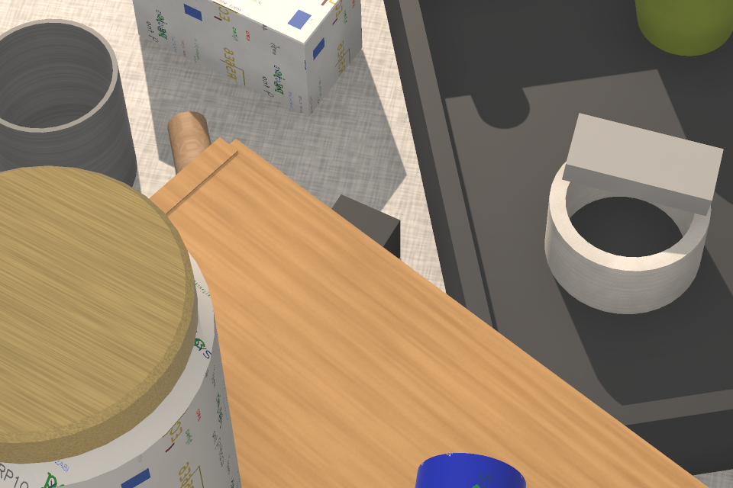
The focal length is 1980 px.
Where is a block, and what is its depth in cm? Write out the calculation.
Pixel: (643, 164)
Endpoints: (570, 146), (716, 182)
Apparent size = √((716 - 570)² + (182 - 146)²) = 150 px
True size ≈ 8.7 cm
Distance from the camera = focal length · true size / apparent size = 1980 · 8.7 / 150 = 114.8 cm
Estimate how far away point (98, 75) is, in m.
1.22
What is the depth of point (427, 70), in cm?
119.5
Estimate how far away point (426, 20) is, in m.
1.31
